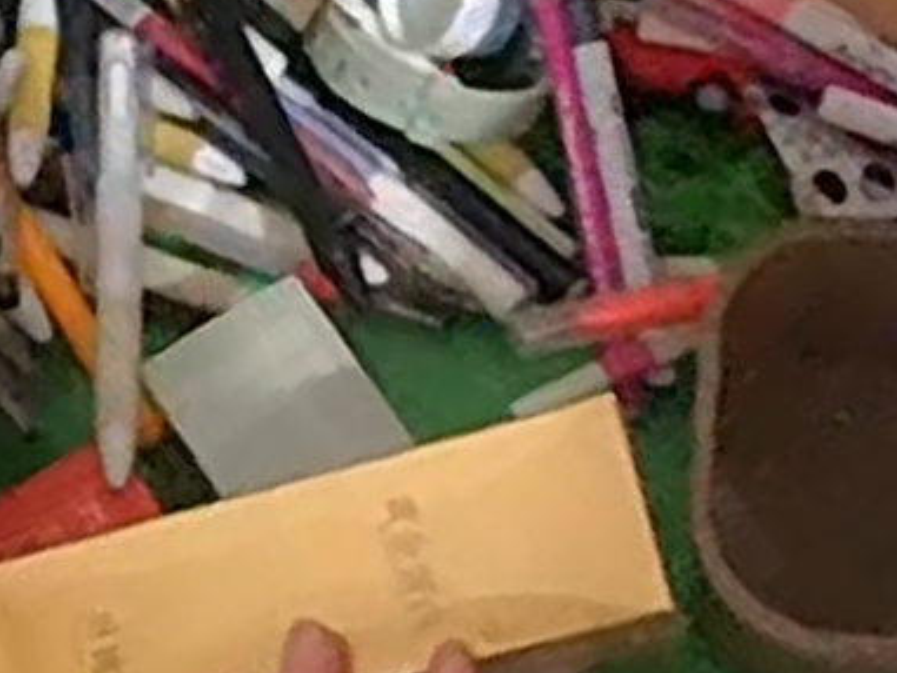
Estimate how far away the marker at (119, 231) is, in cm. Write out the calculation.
Edge pixels: (122, 29), (116, 488)
Actual size across the view ≈ 12.5 cm
Size in pixels = √((122 - 116)² + (488 - 29)²) = 459 px
Focal length ≈ 1840 px
Distance = focal length × actual size / size in pixels = 1840 × 12.5 / 459 = 50.1 cm
